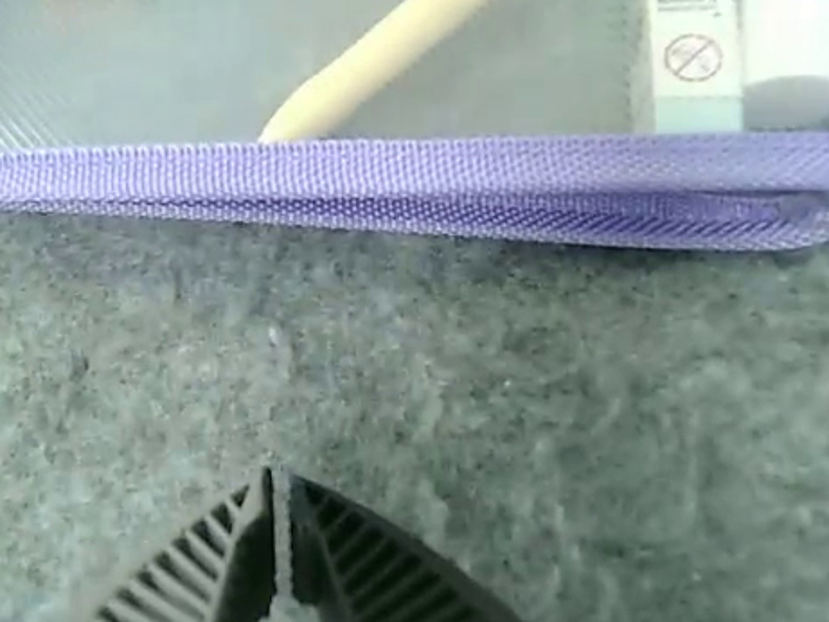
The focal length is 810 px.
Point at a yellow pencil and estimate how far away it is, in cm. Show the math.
Position in the image: (344, 83)
Edge pixels: (392, 11), (426, 51)
Size in the image = sqrt((426 - 392)^2 + (51 - 11)^2) = 52 px
Real size ≈ 1.1 cm
Distance from the camera = focal length * real size / size in the image = 810 * 1.1 / 52 = 17.1 cm
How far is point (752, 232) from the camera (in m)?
0.15
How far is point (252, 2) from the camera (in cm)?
18.7
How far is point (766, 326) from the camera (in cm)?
15.3
